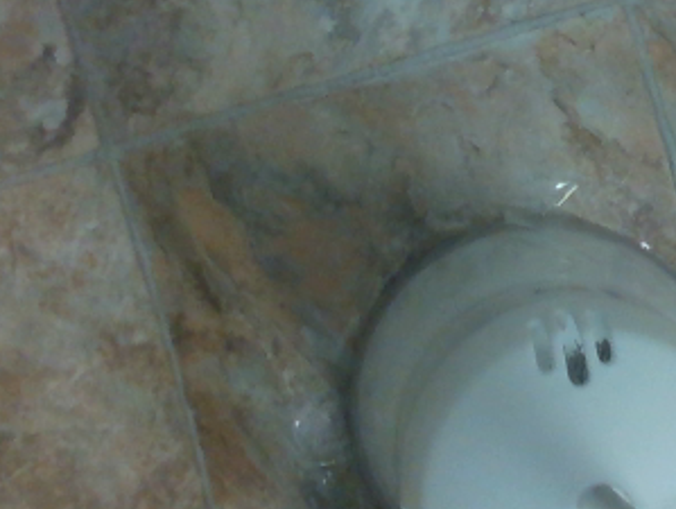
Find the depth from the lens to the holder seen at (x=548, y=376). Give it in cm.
33.2 cm.
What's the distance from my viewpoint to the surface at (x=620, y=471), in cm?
31.7 cm.
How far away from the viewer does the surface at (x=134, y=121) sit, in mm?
516 mm.
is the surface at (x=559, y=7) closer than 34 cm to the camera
No.
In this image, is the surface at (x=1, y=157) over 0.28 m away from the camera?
Yes.
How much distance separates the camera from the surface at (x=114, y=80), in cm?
51.6 cm.
